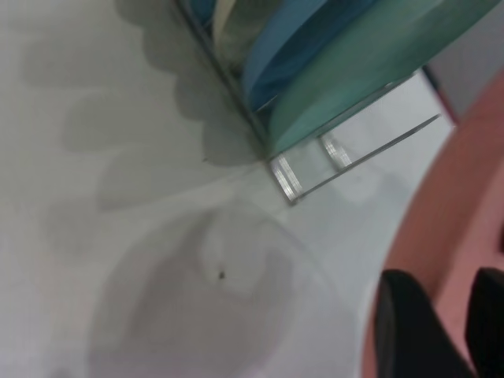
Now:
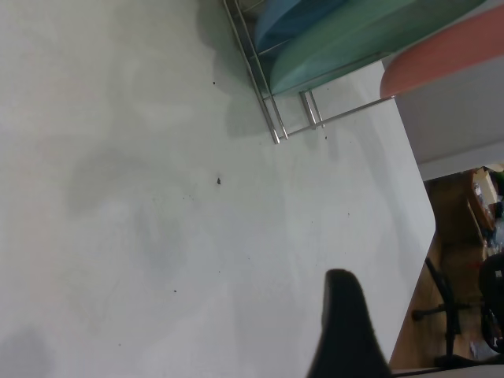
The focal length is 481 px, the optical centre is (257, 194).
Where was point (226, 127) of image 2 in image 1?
[226, 205]
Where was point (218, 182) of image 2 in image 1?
[221, 276]
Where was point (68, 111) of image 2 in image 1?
[14, 248]
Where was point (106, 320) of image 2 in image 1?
out of view
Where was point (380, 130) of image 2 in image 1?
[428, 150]
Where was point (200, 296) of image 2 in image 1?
out of view
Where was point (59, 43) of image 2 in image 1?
out of view
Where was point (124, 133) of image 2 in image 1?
[91, 252]
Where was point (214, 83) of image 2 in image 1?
[207, 159]
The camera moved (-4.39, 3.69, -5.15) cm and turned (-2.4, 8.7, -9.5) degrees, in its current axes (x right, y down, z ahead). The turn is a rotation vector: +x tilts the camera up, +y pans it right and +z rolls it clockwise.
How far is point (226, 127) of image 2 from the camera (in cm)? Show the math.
Same point in image 1: (226, 205)
Lens distortion: small
Corrected for the turn = (226, 205) rotated by (2.4, -8.7, 9.5) degrees = (152, 173)
Shift in x = 152 - 226 = -74 px
Pixels from centre = 152 - 257 = -105 px
Depth = (focal length * move right - pixels from centre * move ahead) / shift = (481 * (-4.39) - (-105) * (-5.15)) / (-74) = (-2111.59 - 540.75) / (-74) = -2652.34 / (-74) = 35.8 cm
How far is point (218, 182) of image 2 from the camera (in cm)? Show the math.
Same point in image 1: (221, 276)
Lens distortion: small
Corrected for the turn = (221, 276) rotated by (2.4, -8.7, 9.5) degrees = (135, 244)
Shift in x = 135 - 218 = -83 px
Pixels from centre = 135 - 257 = -122 px
Depth = (focal length * move right - pixels from centre * move ahead) / shift = (481 * (-4.39) - (-122) * (-5.15)) / (-83) = (-2111.59 - 628.3) / (-83) = -2739.89 / (-83) = 33.0 cm
